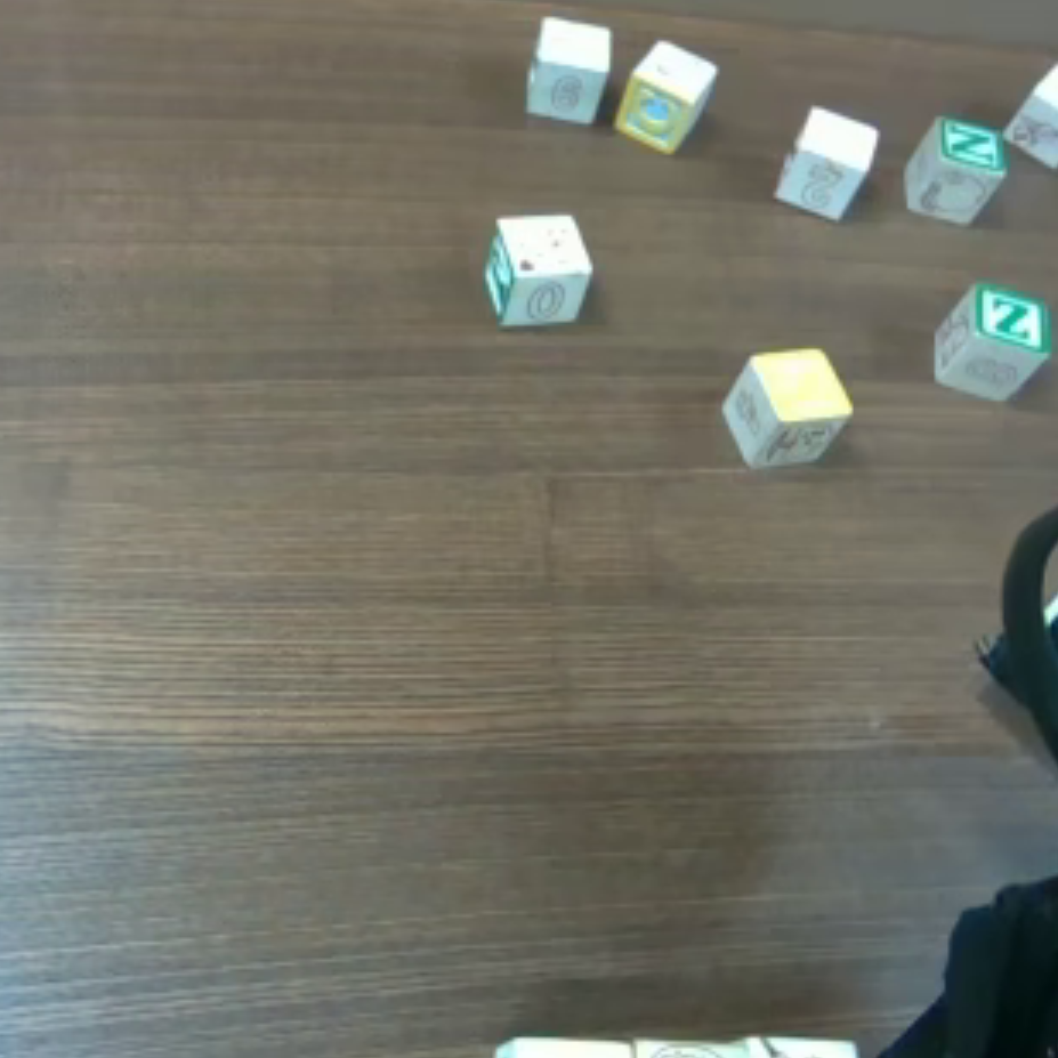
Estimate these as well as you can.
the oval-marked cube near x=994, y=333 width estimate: 4.0 cm
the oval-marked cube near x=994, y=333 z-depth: 42.3 cm
